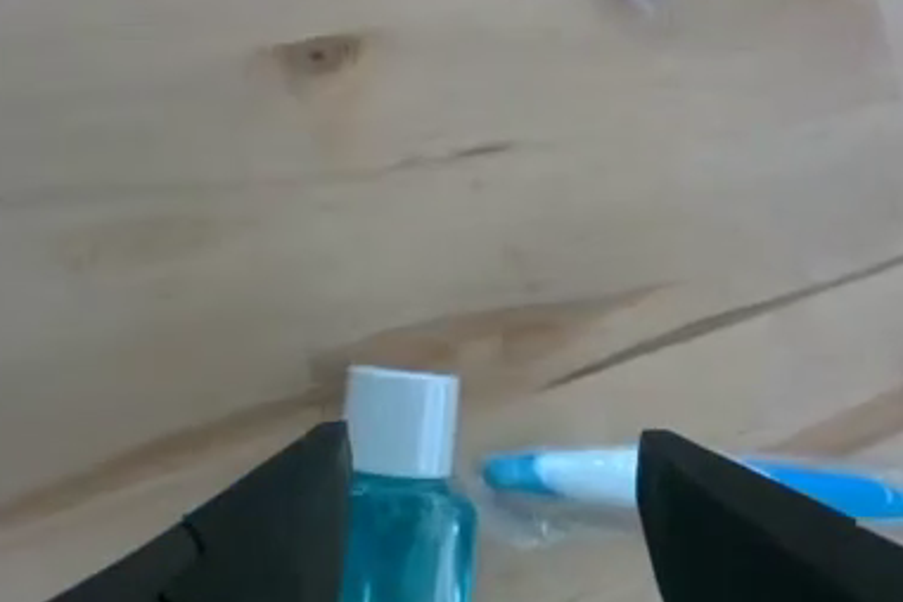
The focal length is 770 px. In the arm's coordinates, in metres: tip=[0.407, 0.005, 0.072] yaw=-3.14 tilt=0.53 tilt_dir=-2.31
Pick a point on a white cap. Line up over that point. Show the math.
White cap: at (401, 423)
Going straight down, the gripper lands at: (399, 431)
Error right in the picture ~ 0.001 m
Error up in the picture ~ 0.002 m
Picture right, in the arm's axes = (cos(yaw), sin(yaw)) = (cos(-3.14), sin(-3.14)) = (-1.000, -0.002)
Picture up, in the arm's axes = (-sin(yaw), cos(yaw)) = (0.002, -1.000)
Move = error right * picture right + error up * picture up = 0.001 * (-1.000, -0.002) + 0.002 * (0.002, -1.000) = (-0.001, -0.002) m
Goal = tip + move = (0.407, 0.005) + (-0.001, -0.002) = (0.406, 0.003) m
Length of the move = sqrt((-0.001)**2 + (-0.002)**2) = 0.002 m
Already lined up (within 0.02 m)? 0.002 < 0.02, so yes
